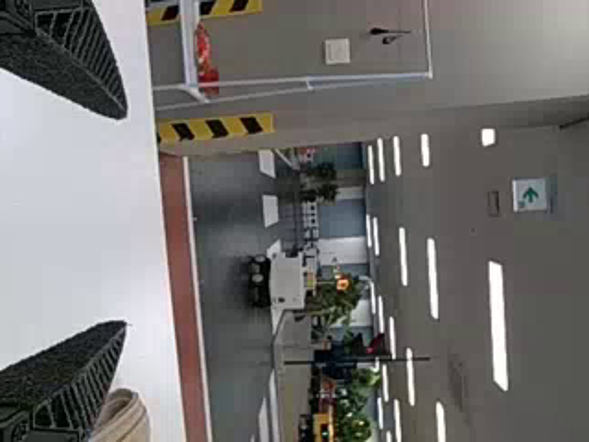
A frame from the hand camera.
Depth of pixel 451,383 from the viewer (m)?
It's about 5.58 m away.
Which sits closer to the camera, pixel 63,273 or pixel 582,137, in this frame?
Going with pixel 63,273.
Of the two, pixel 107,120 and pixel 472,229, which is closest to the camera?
I'd say pixel 107,120.
